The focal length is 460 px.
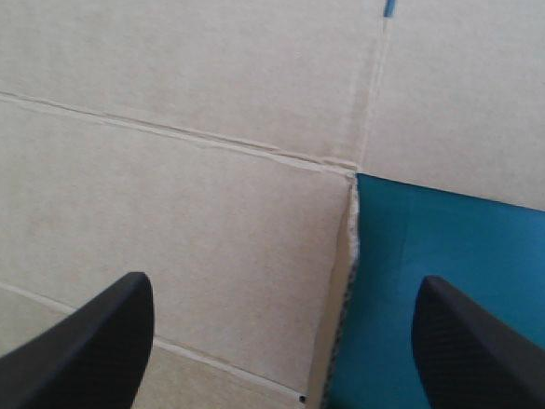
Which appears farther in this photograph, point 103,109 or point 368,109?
point 103,109

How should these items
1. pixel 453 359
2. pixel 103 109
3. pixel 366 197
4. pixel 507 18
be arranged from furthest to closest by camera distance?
1. pixel 103 109
2. pixel 366 197
3. pixel 507 18
4. pixel 453 359

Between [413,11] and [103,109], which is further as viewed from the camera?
[103,109]

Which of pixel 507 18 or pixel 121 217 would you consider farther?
pixel 121 217

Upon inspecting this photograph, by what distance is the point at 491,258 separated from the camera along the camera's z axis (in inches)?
7.00

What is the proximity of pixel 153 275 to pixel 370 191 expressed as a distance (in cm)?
11.8

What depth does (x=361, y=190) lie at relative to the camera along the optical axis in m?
0.191

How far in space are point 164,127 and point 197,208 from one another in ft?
0.137

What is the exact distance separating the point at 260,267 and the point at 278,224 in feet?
0.074

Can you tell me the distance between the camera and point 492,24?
16.3 centimetres

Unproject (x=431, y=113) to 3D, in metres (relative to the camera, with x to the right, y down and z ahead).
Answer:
(0.061, -0.035, 0.176)

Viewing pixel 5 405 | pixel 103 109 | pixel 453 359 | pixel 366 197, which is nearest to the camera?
pixel 5 405

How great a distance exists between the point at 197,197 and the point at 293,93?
0.223ft

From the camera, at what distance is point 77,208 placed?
0.246 meters

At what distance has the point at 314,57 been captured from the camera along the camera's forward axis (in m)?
0.188

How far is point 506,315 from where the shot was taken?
0.180m

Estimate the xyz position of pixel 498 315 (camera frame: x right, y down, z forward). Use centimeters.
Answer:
(8.8, 4.3, 18.1)

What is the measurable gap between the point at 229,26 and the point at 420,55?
0.082 metres

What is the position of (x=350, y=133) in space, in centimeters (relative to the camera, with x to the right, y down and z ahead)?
(3.2, -2.9, 18.8)

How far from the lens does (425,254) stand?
0.187 meters

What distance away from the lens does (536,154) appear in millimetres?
166

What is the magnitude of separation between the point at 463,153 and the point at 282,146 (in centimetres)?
7.3

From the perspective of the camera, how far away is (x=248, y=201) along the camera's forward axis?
21.0 centimetres
